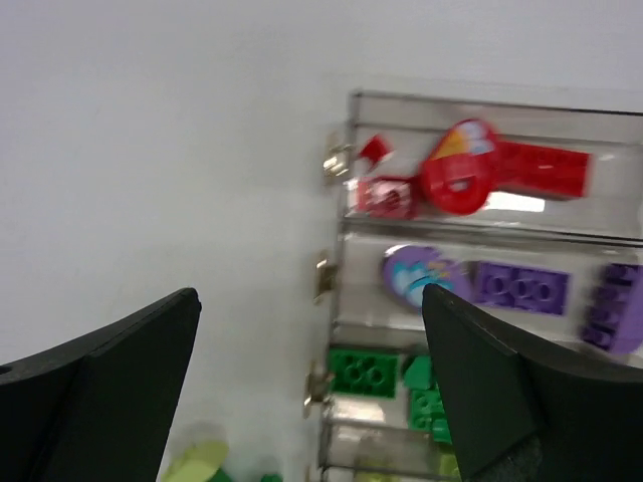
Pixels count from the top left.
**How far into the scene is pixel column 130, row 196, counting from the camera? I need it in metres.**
0.33 m

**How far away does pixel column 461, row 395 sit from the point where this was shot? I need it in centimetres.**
11 cm

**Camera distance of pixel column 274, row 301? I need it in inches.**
12 in

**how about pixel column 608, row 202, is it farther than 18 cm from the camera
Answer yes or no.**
Yes

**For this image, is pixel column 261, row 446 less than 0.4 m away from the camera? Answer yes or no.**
Yes

